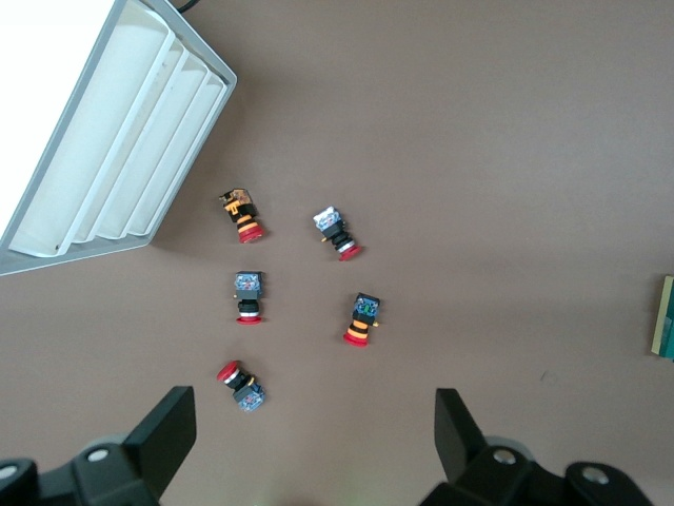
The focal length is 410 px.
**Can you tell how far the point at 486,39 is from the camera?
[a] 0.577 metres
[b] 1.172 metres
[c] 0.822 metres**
a

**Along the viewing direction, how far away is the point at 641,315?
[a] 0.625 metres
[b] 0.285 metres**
a

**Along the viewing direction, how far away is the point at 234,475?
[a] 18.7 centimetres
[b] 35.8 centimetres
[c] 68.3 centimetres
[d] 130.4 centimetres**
c

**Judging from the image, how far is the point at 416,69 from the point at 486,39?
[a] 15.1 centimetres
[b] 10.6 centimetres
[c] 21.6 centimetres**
b

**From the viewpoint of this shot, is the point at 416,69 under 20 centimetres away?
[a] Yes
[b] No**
b

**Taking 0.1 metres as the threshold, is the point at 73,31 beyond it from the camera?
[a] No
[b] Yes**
b

